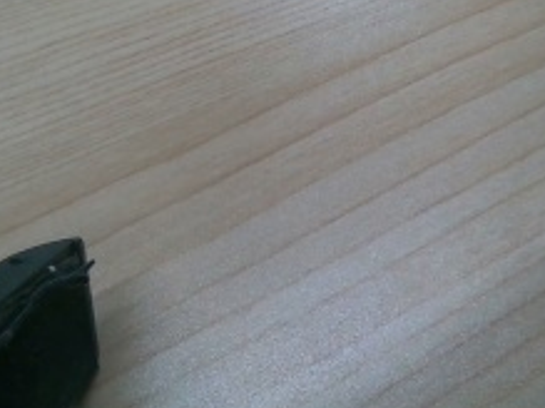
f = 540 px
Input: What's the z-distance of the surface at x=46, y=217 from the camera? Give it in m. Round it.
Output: Estimated at 0.11 m.
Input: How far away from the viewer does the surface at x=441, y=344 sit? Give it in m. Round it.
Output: About 0.10 m from the camera.
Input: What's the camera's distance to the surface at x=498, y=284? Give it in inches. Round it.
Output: Roughly 4 in.
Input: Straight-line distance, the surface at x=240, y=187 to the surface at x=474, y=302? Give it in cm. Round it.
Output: Close to 5 cm.
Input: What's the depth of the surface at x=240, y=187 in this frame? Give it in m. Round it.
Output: The depth is 0.12 m.
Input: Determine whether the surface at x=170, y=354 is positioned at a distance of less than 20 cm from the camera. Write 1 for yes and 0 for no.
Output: 1
